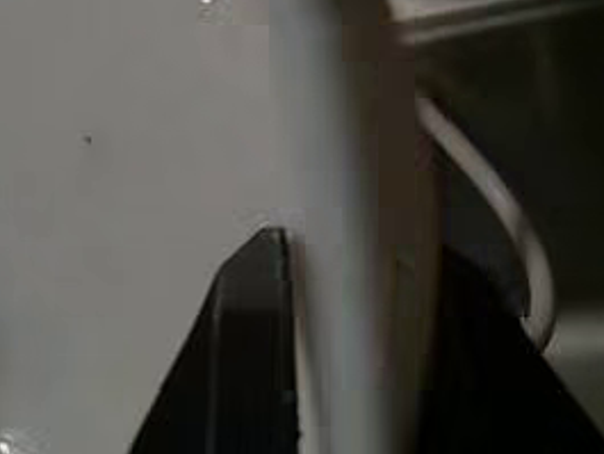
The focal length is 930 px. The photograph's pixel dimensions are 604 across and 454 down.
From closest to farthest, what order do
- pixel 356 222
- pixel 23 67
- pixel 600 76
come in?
1. pixel 356 222
2. pixel 23 67
3. pixel 600 76

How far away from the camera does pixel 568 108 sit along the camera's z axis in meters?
0.41

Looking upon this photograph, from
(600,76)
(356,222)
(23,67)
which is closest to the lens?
(356,222)

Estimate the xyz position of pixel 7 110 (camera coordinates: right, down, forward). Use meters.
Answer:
(-0.044, -0.017, 0.135)

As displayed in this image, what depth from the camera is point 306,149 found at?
71 mm

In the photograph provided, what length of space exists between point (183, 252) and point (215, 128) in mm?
21

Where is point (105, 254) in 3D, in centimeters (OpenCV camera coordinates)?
(-2.8, 0.4, 13.2)

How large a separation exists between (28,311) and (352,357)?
86 millimetres

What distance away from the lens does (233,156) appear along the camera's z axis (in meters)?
0.11

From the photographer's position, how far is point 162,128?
4.46 inches

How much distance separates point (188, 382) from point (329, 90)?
0.99 inches

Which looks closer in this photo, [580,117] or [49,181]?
[49,181]

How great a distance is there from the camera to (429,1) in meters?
0.42

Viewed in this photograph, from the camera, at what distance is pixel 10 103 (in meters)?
0.13

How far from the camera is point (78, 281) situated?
13.7cm

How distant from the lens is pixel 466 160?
0.41 meters

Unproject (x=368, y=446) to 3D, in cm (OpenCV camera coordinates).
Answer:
(0.5, 1.7, 7.4)

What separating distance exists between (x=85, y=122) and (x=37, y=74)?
0.01 m

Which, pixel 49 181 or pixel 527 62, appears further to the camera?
pixel 527 62

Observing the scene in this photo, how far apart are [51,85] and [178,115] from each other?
0.03 meters

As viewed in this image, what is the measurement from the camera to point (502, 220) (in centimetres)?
40.7

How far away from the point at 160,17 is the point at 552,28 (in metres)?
0.32

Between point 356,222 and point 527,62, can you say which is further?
point 527,62
